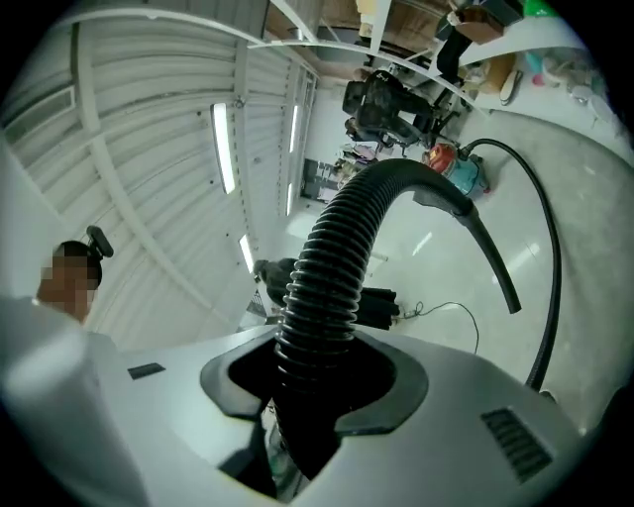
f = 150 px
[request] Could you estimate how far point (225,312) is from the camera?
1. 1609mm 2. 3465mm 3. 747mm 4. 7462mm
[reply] 2
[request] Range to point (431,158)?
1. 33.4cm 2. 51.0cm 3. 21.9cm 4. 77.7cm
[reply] 4
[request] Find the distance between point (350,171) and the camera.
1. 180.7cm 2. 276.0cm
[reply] 2
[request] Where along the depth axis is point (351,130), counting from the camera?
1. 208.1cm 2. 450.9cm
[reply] 1
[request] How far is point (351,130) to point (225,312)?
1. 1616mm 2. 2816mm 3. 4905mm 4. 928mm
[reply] 3
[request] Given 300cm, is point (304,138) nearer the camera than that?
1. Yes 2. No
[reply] 2
